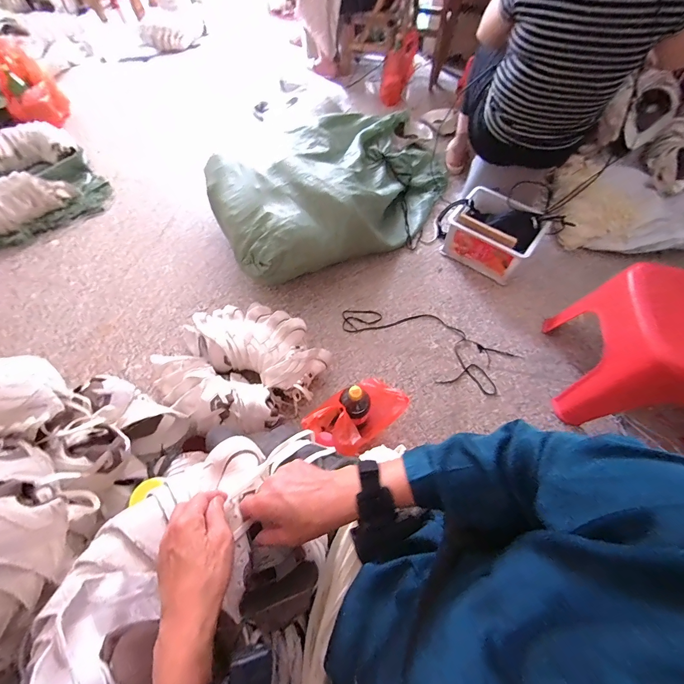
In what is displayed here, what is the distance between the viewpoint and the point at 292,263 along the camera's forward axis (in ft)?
3.16

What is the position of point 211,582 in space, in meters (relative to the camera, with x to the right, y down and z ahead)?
(-0.113, 0.208, 0.276)

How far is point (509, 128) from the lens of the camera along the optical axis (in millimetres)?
997

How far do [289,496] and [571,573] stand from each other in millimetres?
236

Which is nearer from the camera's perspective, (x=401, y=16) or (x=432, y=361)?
(x=432, y=361)

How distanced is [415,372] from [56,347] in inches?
44.23

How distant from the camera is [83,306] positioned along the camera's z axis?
42.43 inches

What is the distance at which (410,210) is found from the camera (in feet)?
4.21

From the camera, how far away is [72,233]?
1.21m

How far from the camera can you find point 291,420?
3.025ft

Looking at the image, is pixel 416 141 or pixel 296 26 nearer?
pixel 416 141

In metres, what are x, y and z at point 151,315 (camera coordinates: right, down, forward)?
(-0.642, -0.088, 1.075)

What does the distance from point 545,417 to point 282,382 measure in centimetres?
76.4

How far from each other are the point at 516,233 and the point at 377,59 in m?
1.37

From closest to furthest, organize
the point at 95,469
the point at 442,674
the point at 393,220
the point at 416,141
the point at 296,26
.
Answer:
1. the point at 442,674
2. the point at 95,469
3. the point at 393,220
4. the point at 416,141
5. the point at 296,26

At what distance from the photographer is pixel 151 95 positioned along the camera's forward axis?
174.8 centimetres

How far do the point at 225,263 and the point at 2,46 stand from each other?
1.45 m

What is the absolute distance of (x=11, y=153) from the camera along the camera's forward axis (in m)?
1.29

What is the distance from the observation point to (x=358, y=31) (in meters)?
1.64

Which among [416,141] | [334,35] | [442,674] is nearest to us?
[442,674]

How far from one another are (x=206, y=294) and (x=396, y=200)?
0.82 metres

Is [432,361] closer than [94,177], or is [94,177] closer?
[432,361]

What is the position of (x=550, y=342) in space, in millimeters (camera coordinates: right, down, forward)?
(674, 1, 1030)
